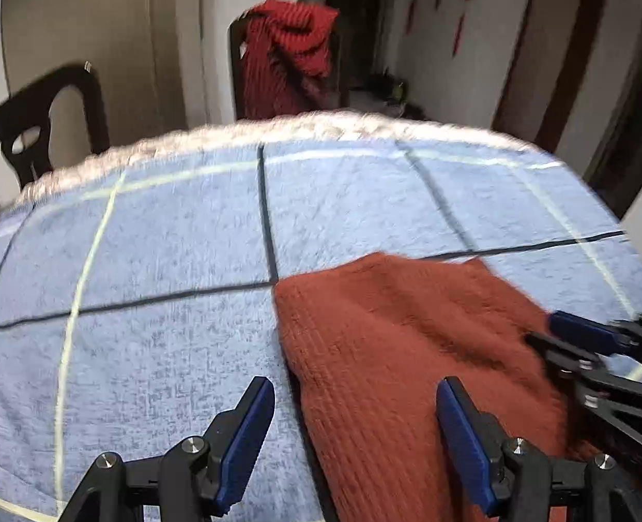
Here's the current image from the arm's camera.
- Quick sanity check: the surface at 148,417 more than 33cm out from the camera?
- no
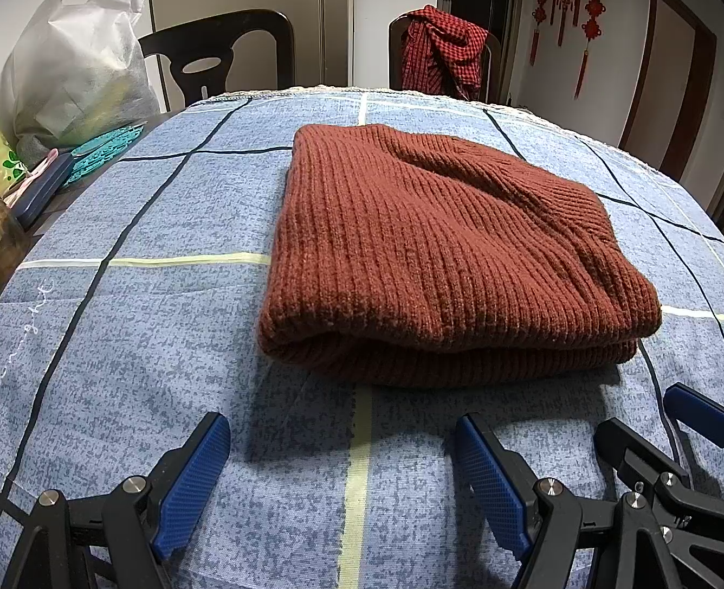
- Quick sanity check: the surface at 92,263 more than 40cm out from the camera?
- no
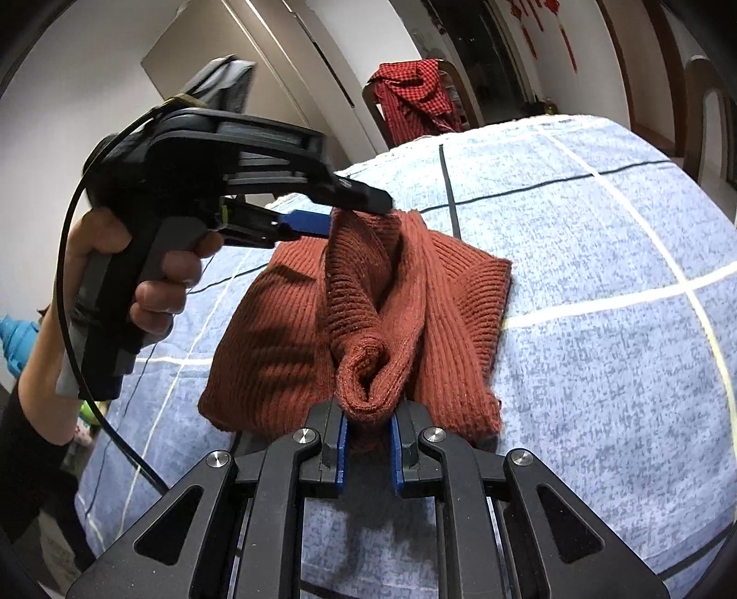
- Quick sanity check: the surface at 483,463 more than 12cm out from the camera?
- no
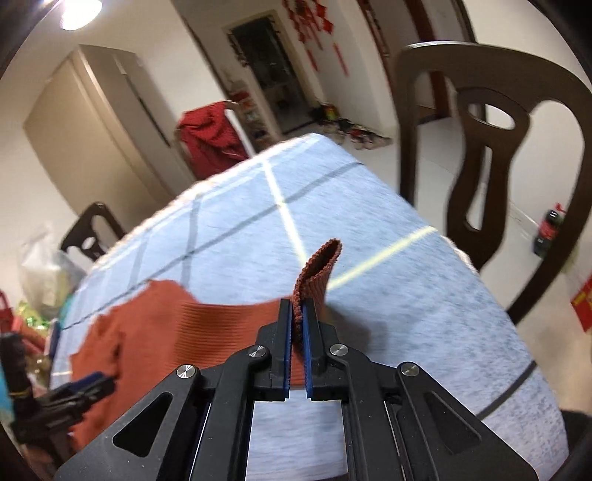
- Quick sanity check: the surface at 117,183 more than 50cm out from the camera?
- yes
